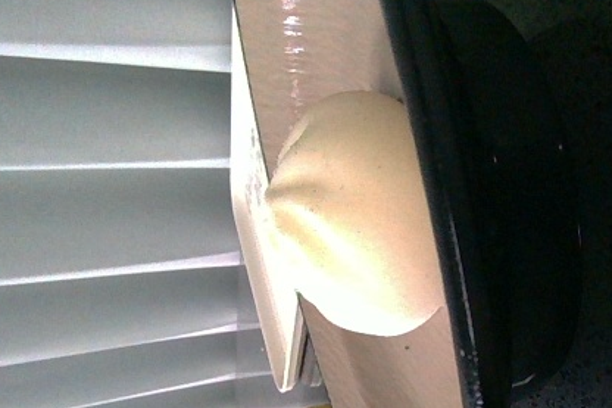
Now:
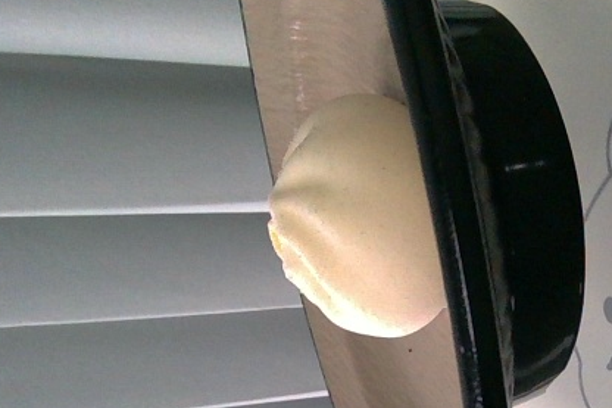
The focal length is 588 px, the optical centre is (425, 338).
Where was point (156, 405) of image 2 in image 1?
[23, 268]
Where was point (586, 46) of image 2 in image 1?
out of view
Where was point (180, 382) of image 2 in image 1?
[45, 245]
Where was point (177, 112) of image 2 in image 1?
out of view
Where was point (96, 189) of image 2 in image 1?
out of view
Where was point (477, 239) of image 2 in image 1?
on the gripper
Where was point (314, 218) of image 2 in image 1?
moved
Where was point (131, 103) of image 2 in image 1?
out of view
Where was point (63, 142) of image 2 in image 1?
out of view
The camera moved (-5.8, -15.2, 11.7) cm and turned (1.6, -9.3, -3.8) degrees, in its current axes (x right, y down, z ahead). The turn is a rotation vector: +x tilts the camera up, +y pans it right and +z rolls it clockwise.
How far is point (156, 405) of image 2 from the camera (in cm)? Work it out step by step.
Same point in image 1: (23, 268)
Lens distortion: small
Corrected for the turn = (23, 268) rotated by (-1.6, 9.3, 3.8) degrees = (155, 269)
Parallax in y = 269 - 405 = -136 px
Pixels from centre = 269 - 338 = -69 px
Depth = (focal length * move down - pixels from centre * move ahead) / parallax = (588 * (-15.2) - (-69) * 11.7) / (-136) = (-8937.6 - (-807.3)) / (-136) = -8130.3 / (-136) = 59.8 cm
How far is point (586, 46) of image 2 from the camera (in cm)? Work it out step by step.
Same point in image 1: out of view, so can't triangulate
Depth by eye ~ 21.7 cm
